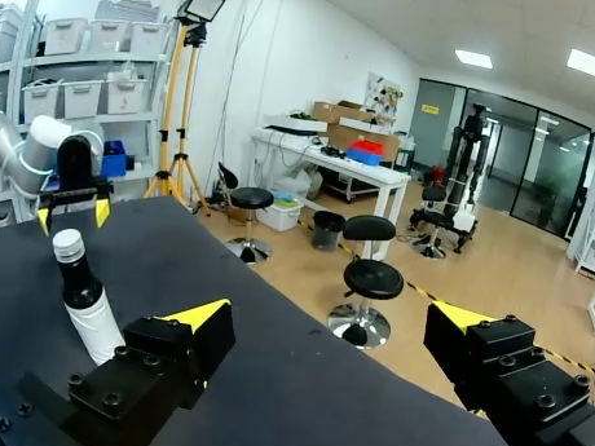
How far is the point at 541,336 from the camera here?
1.288 meters

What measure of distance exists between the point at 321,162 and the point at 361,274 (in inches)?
39.15

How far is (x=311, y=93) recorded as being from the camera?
305.1 centimetres

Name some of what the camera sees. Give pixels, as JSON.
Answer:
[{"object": "bottle", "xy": [87, 301]}]

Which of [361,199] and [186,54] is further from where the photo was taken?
[361,199]

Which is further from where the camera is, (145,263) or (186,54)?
(186,54)

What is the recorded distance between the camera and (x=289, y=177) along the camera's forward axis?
9.947ft

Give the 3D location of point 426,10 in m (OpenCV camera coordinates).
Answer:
(1.347, -2.377, 2.091)

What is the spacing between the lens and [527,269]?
86.90 inches

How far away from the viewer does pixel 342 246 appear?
2350 millimetres

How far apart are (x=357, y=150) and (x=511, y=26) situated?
2.278 meters

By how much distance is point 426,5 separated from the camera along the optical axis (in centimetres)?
197.7

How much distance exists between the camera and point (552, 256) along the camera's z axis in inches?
100.57

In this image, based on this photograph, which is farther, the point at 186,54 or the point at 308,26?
the point at 308,26

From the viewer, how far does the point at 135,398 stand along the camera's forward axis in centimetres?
4.8

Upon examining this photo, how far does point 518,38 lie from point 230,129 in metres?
3.375

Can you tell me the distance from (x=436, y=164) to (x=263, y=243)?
4.220 metres

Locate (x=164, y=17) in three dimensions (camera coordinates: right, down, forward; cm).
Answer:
(-118.1, -166.5, 158.4)
